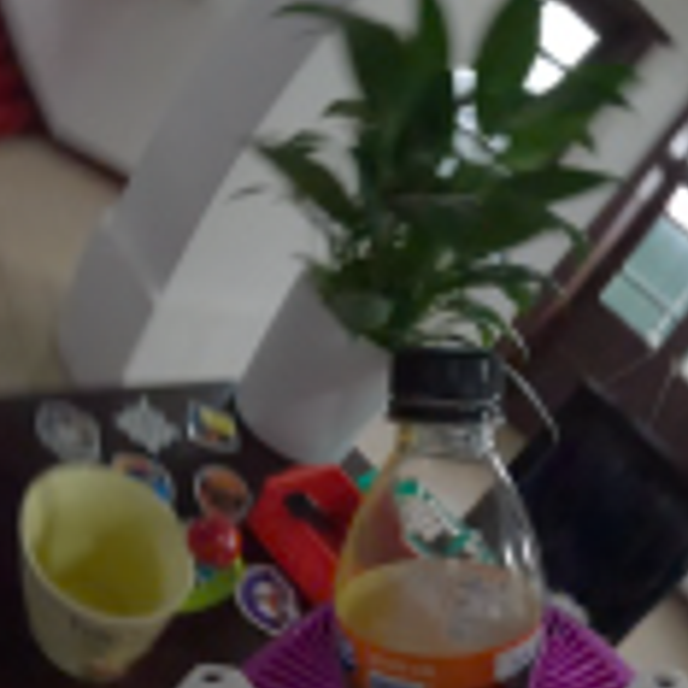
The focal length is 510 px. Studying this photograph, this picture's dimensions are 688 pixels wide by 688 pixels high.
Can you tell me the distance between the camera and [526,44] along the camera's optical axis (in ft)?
1.272

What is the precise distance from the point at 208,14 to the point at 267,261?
7.283 ft

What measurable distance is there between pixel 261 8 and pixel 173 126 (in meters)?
0.393

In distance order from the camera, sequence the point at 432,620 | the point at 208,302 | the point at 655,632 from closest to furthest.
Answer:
1. the point at 432,620
2. the point at 208,302
3. the point at 655,632

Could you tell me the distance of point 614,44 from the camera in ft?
9.187

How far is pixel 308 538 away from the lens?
0.372 m

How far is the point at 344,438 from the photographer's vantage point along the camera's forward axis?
52.3 cm

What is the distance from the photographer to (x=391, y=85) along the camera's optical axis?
356mm

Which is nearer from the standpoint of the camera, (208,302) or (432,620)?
(432,620)

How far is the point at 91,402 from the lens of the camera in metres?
0.424

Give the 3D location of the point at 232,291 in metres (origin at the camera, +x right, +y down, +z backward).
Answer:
(-0.306, -0.145, -1.368)

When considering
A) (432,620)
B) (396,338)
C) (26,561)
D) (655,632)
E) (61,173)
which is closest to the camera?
(432,620)

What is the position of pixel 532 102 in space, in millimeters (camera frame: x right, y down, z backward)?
(150, -211, -384)

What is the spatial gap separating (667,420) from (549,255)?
1.339 meters

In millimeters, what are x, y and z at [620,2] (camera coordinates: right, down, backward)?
(1715, -2429, -2541)

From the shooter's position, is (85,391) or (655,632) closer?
(85,391)

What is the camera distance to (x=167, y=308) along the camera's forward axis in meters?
1.253

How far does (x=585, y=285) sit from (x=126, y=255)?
9.466ft

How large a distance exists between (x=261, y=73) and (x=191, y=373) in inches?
32.75

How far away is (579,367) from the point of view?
3183mm

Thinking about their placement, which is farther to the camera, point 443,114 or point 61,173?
point 61,173

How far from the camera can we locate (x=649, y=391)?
9.524 ft

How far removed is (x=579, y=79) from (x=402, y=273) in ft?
0.786
